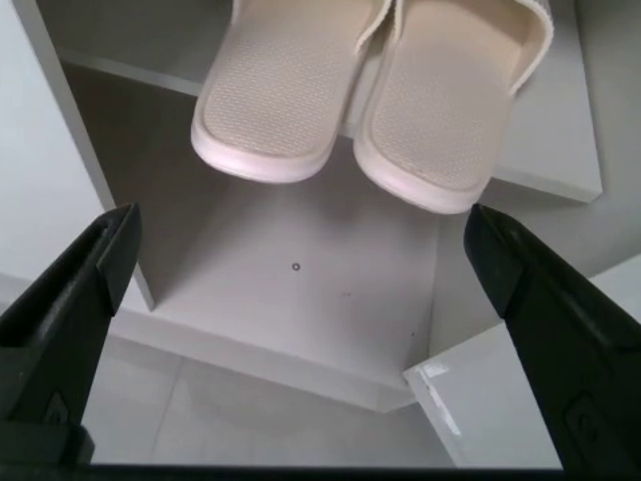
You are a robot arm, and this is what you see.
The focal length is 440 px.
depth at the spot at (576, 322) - 86 millimeters
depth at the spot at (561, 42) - 317 millimeters
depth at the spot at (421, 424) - 515 millimeters
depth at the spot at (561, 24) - 326 millimeters
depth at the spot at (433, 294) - 481 millimeters
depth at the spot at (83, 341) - 86 millimeters
